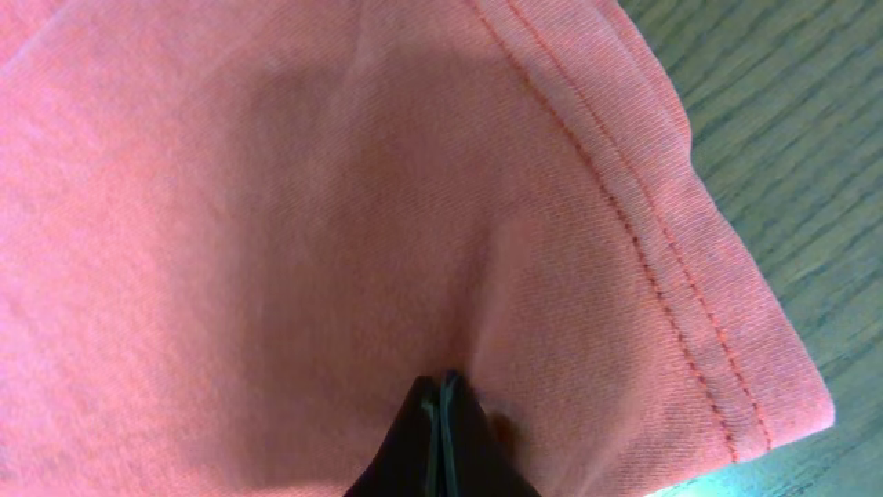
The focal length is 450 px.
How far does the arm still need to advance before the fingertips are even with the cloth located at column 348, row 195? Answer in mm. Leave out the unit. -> 18
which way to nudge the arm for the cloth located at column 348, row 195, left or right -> left
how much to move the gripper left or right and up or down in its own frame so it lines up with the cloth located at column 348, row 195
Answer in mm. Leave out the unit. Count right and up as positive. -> (-19, 42)
